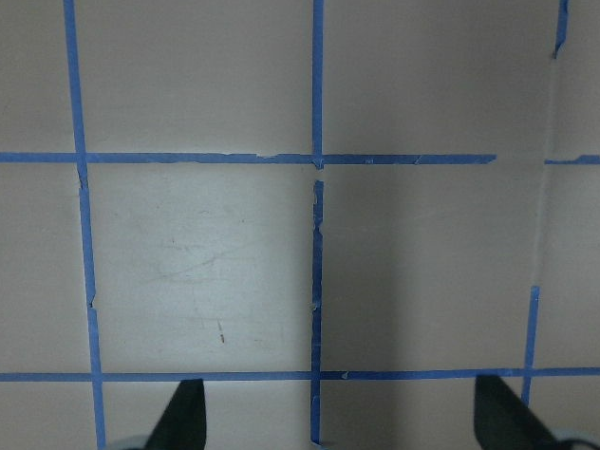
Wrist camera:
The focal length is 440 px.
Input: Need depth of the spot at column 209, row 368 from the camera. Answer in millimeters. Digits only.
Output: 487
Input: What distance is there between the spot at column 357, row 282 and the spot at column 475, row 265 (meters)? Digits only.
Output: 0.129
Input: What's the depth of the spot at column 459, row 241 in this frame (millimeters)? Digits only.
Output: 470
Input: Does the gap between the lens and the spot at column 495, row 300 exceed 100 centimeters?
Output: nope
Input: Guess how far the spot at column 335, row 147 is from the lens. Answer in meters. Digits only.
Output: 0.451
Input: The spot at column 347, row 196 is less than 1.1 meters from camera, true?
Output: yep
